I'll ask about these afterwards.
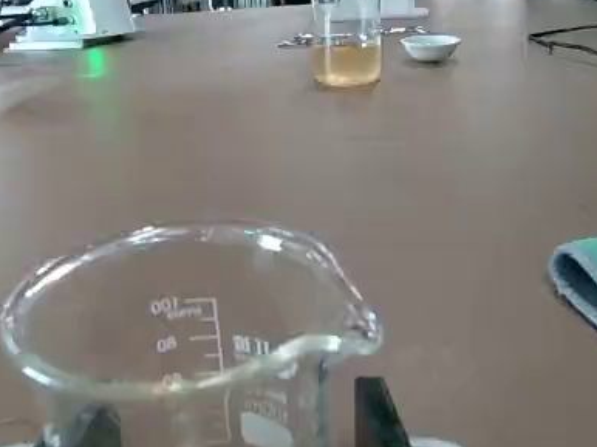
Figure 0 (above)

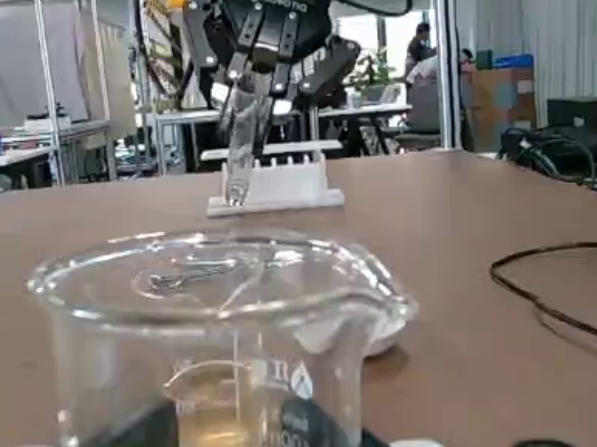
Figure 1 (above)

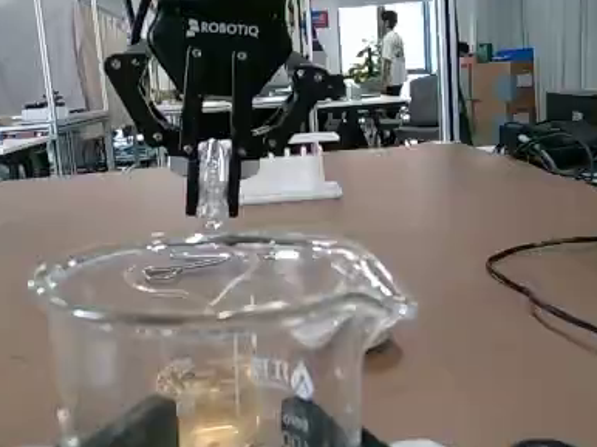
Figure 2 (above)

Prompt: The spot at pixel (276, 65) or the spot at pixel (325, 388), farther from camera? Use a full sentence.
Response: As for the spot at pixel (276, 65) and the spot at pixel (325, 388), the farther away is the spot at pixel (276, 65).

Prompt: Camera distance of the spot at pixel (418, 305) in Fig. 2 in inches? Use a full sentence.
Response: The estimated depth of the spot at pixel (418, 305) in Fig. 2 from the camera is 19.9 inches.

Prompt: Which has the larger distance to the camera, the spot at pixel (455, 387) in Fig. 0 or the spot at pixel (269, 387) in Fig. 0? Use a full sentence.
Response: Seen from the camera, of the spot at pixel (455, 387) in Fig. 0 and the spot at pixel (269, 387) in Fig. 0 the further one is the spot at pixel (455, 387) in Fig. 0.

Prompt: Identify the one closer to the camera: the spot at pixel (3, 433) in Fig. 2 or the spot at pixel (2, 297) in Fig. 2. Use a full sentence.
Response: Looking at the spot at pixel (3, 433) in Fig. 2 and the spot at pixel (2, 297) in Fig. 2, the camera sits closer to the spot at pixel (3, 433) in Fig. 2.

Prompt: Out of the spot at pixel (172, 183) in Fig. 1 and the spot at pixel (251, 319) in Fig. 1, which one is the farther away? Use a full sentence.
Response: Of the spot at pixel (172, 183) in Fig. 1 and the spot at pixel (251, 319) in Fig. 1, the one with the larger depth is the spot at pixel (172, 183) in Fig. 1.

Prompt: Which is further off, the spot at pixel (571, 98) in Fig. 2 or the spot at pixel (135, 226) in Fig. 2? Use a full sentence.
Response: When the spot at pixel (571, 98) in Fig. 2 and the spot at pixel (135, 226) in Fig. 2 are compared by camera distance, the farther is the spot at pixel (571, 98) in Fig. 2.

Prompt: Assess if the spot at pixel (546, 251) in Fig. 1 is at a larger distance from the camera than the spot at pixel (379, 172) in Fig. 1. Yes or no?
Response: no

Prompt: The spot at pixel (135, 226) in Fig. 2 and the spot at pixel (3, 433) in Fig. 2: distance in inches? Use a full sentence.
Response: Taking depth into account, the spot at pixel (135, 226) in Fig. 2 and the spot at pixel (3, 433) in Fig. 2 are 20.0 inches apart.

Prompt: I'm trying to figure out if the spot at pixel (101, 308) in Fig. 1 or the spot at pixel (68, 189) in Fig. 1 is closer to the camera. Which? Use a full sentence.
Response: Depth-wise, of the spot at pixel (101, 308) in Fig. 1 and the spot at pixel (68, 189) in Fig. 1, the nearer is the spot at pixel (101, 308) in Fig. 1.

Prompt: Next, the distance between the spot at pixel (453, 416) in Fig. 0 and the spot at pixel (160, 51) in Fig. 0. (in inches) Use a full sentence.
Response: Measured in 3D, the distance from the spot at pixel (453, 416) in Fig. 0 to the spot at pixel (160, 51) in Fig. 0 is 34.0 inches.

